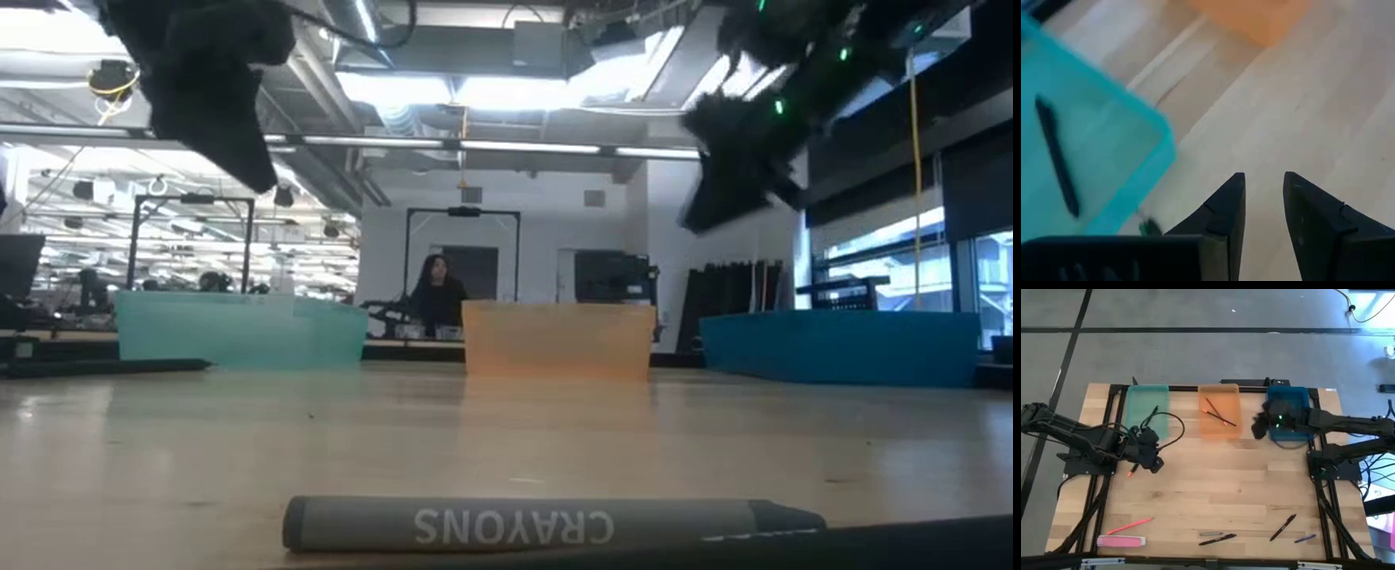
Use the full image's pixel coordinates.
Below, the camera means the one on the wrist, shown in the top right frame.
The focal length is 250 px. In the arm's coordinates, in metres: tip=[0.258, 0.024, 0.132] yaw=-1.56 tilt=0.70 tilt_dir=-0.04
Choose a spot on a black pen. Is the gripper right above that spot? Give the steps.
Black pen: at (1058, 156)
Where the gripper would land: (1245, 213)
Gap right in the picture ~ -0.192 m
Gap up in the picture ~ 0.057 m
Picture right, in the arm's axes = (cos(yaw), sin(yaw)) = (cos(-1.56), sin(-1.56)) = (0.011, -1.000)
Picture up, in the arm's axes = (-sin(yaw), cos(yaw)) = (1.000, 0.011)
Move = gap right * picture right + gap up * picture up = -0.192 * (0.011, -1.000) + 0.057 * (1.000, 0.011) = (0.055, 0.193) m
Target = tip + move = (0.258, 0.024) + (0.055, 0.193) = (0.313, 0.217) m
Length of the move = sqrt(0.055**2 + 0.193**2) = 0.201 m
Lined up (within 0.02 m)? 0.201 >= 0.02, so no
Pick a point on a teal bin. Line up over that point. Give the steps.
Teal bin: at (1081, 148)
Where the gripper would land: (1245, 213)
Gap right in the picture ~ -0.172 m
Gap up in the picture ~ 0.067 m
Picture right, in the arm's axes = (cos(yaw), sin(yaw)) = (cos(-1.56), sin(-1.56)) = (0.011, -1.000)
Picture up, in the arm's axes = (-sin(yaw), cos(yaw)) = (1.000, 0.011)
Move = gap right * picture right + gap up * picture up = -0.172 * (0.011, -1.000) + 0.067 * (1.000, 0.011) = (0.065, 0.173) m
Target = tip + move = (0.258, 0.024) + (0.065, 0.173) = (0.323, 0.197) m
Length of the move = sqrt(0.065**2 + 0.173**2) = 0.185 m
Lined up before moving (within 0.02 m)? 0.185 >= 0.02, so no
